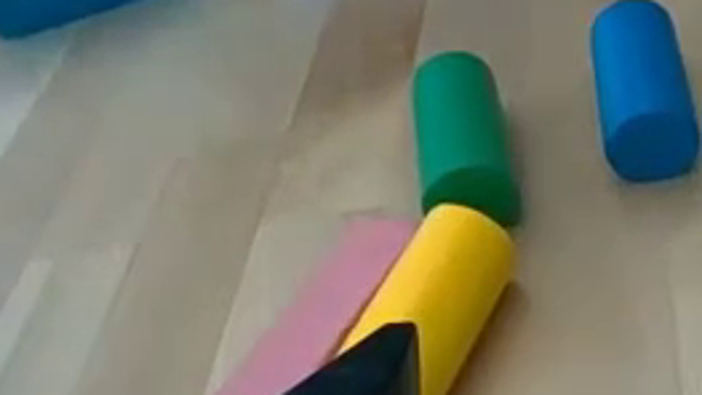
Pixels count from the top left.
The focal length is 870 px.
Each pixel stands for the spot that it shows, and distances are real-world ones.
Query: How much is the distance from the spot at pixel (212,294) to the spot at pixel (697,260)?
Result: About 15.8 centimeters, straight-line.
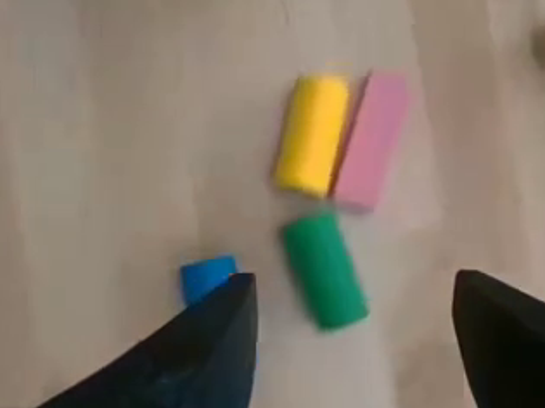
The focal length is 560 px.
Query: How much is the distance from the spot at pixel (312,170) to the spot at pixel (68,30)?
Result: About 15.6 centimeters, straight-line.
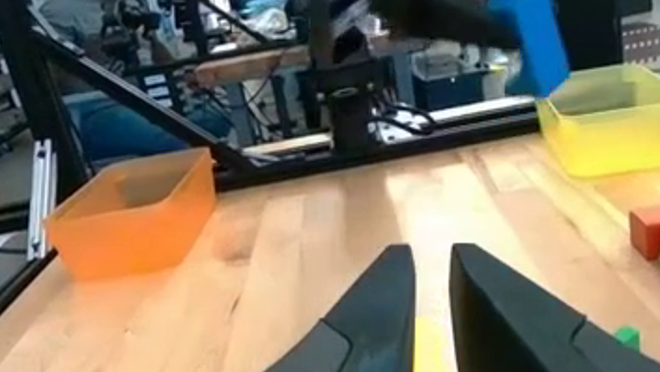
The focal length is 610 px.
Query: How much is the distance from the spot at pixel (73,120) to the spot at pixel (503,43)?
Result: About 63.3 centimeters, straight-line.
